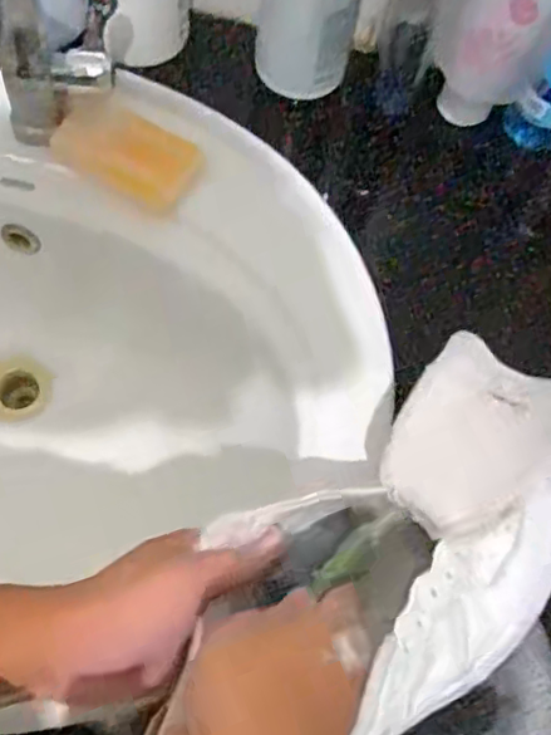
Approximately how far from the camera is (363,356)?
1.561ft

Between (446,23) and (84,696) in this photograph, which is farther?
(446,23)

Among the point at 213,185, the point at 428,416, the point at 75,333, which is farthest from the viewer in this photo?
the point at 75,333

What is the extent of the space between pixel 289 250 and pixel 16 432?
0.261 m

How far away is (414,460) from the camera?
1.273ft

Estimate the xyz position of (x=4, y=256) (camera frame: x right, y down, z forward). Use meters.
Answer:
(-0.202, -0.081, 0.552)

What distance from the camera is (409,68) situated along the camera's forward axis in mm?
572

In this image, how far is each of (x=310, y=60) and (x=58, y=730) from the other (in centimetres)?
45.5

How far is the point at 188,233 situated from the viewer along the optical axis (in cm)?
52.3

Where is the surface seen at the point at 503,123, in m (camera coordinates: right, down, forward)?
(0.162, -0.172, 0.561)

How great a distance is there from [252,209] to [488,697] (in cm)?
33.6

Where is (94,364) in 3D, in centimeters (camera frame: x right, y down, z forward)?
(-14.1, -0.1, 57.5)

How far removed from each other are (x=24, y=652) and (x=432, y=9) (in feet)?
1.577

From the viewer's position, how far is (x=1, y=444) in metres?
0.578

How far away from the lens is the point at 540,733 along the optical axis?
410 millimetres

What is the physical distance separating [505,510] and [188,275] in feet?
0.908

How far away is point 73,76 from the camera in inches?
19.02

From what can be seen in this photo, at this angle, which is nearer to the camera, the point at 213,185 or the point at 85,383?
the point at 213,185

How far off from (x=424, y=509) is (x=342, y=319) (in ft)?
0.500

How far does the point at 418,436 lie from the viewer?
392mm

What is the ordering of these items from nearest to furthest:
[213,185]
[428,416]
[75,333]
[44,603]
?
[44,603]
[428,416]
[213,185]
[75,333]

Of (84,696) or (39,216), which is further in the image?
(39,216)

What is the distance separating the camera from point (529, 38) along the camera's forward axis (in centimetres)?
50.1
